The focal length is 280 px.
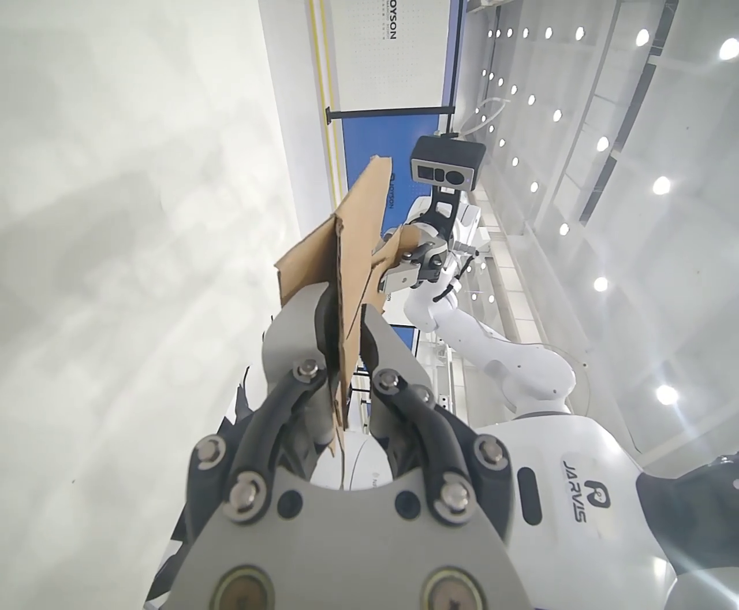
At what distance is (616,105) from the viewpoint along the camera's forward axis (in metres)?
3.37

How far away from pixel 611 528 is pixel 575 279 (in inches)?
205.82

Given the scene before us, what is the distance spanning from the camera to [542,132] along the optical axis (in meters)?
4.67

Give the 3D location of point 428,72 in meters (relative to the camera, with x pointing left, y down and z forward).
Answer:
(-0.648, -2.034, 2.268)

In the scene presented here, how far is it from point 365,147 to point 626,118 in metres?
3.59

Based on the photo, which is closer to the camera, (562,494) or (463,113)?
(562,494)

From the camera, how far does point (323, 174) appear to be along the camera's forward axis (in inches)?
108.30

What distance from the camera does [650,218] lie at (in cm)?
312.7

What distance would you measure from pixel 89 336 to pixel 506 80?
291.82 inches

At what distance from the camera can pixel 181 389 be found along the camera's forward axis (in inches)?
12.97

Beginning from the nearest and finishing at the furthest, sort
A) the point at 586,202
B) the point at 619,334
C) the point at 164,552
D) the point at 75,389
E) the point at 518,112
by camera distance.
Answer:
the point at 75,389 → the point at 164,552 → the point at 619,334 → the point at 586,202 → the point at 518,112

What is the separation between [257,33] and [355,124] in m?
2.73

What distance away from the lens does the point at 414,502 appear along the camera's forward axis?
59mm

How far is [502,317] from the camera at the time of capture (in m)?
5.49

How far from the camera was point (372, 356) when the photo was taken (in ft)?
0.35

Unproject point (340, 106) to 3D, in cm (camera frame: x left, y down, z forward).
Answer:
(11.8, -196.8, 261.1)

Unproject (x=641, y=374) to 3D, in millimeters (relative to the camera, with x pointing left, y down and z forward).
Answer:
(-3623, 806, 3231)

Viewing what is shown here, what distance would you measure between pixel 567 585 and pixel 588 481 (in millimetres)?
121

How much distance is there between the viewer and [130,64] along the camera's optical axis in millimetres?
219

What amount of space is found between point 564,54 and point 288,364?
258.85 inches

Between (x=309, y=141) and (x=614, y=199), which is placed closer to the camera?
(x=309, y=141)

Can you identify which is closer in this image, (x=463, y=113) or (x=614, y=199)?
(x=614, y=199)

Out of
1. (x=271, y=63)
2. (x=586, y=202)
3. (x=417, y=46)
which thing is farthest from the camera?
(x=586, y=202)
